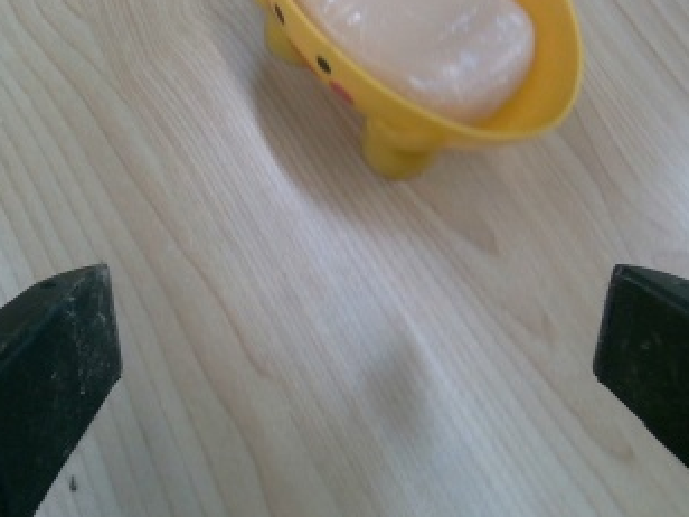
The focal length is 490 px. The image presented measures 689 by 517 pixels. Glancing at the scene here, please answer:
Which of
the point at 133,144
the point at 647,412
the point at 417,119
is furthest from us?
the point at 133,144

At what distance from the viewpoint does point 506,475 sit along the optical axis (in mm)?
163

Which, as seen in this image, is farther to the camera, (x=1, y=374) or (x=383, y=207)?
(x=383, y=207)

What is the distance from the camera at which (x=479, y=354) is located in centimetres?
17.2

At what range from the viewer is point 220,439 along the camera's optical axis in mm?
155

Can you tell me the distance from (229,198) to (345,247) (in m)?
0.046

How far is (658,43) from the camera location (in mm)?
212

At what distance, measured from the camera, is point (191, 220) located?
17.1cm

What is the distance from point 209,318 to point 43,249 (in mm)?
63

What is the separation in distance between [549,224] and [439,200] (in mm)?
42

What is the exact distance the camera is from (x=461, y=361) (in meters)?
0.170

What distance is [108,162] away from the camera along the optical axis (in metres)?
0.172

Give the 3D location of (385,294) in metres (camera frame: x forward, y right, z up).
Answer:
(0.173, 0.014, -0.013)

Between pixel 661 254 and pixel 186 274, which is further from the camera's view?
pixel 661 254

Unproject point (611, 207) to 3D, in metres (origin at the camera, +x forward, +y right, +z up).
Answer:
(0.192, 0.102, 0.020)

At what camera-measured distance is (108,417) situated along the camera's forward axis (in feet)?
0.501

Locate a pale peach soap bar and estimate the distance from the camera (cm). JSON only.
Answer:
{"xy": [426, 39], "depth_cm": 14.4}

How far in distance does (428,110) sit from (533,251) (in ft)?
0.249
